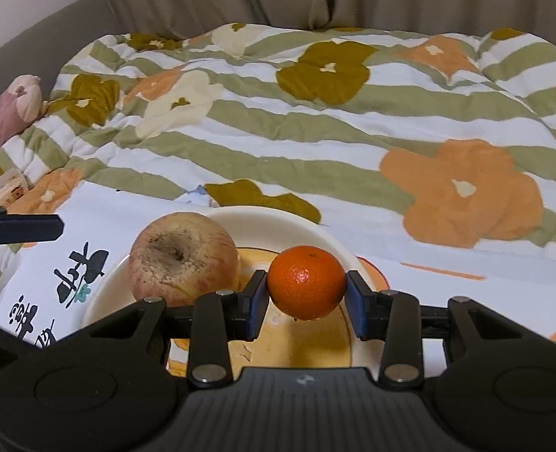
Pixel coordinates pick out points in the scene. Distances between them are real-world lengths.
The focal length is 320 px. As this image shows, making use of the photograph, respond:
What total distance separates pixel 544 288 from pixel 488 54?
838 millimetres

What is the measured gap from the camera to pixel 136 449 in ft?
0.125

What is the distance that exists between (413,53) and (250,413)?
2.961 feet

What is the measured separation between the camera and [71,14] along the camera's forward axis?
0.983m

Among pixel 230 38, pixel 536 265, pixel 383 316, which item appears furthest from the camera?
pixel 230 38

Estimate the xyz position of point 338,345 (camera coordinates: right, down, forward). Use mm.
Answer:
(35, 71, 183)

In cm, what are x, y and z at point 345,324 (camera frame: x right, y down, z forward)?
(4.0, 6.1, 19.0)

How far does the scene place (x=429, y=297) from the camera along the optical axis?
197 mm

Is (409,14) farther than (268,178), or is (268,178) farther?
(409,14)

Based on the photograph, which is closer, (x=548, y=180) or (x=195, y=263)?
(x=195, y=263)

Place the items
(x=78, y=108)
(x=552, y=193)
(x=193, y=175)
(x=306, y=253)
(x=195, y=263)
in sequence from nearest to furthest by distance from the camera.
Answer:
1. (x=306, y=253)
2. (x=195, y=263)
3. (x=552, y=193)
4. (x=193, y=175)
5. (x=78, y=108)

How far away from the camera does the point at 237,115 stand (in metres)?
0.695

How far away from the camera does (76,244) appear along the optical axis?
29.6 centimetres

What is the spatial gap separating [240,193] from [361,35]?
690mm

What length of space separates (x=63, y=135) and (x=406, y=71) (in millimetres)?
936

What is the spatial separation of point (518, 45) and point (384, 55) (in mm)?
398

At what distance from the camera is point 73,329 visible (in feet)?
0.759

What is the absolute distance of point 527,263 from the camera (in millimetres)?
207

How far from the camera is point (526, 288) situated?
181 millimetres

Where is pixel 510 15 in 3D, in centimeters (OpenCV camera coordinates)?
(76.1, -68.8, 70.5)

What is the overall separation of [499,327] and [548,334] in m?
0.154

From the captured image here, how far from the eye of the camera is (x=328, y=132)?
1.997 ft

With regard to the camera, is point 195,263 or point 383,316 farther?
point 195,263
